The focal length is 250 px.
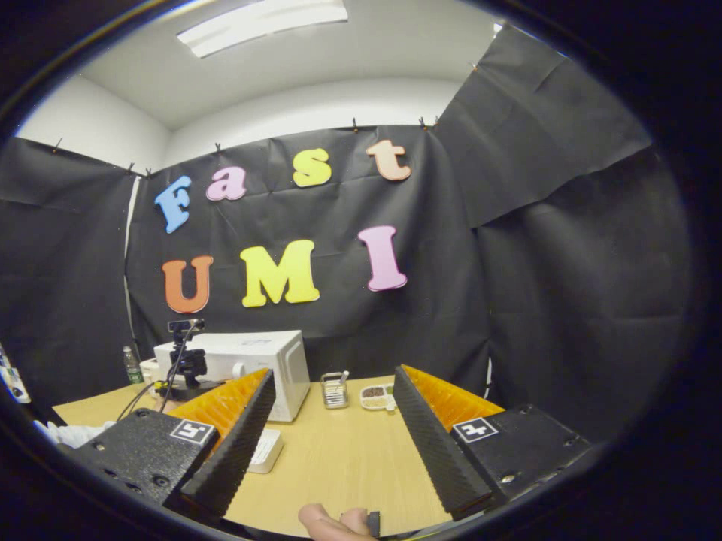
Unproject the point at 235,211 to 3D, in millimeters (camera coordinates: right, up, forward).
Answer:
(-601, 335, 1033)

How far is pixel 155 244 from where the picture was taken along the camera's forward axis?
89.0cm

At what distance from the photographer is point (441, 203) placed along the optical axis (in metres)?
1.013

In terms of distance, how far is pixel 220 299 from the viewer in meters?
0.957

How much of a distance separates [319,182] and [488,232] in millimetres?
791

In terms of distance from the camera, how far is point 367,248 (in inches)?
39.85

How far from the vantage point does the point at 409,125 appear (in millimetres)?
1112

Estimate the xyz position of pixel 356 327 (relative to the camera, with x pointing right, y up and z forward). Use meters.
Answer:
(-0.016, -0.267, 0.964)

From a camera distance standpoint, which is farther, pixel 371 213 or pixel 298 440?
pixel 371 213

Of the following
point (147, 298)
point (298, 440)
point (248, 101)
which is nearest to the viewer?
point (298, 440)

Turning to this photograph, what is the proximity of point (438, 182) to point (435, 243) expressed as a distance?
334 millimetres

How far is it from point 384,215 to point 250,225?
0.618m

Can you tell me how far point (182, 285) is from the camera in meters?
0.911

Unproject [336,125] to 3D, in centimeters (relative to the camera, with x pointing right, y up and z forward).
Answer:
(-10.6, 97.4, 118.1)

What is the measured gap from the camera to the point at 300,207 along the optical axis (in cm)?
104.5

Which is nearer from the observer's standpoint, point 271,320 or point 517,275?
point 517,275

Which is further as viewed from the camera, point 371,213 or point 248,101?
point 248,101

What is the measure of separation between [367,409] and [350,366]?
35.0 centimetres

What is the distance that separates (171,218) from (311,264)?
2.641ft

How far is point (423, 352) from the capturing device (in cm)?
95.1

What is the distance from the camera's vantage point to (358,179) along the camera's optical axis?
3.471 feet

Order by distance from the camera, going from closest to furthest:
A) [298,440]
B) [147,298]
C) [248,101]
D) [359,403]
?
[298,440], [359,403], [147,298], [248,101]

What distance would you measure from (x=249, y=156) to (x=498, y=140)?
1.217 meters
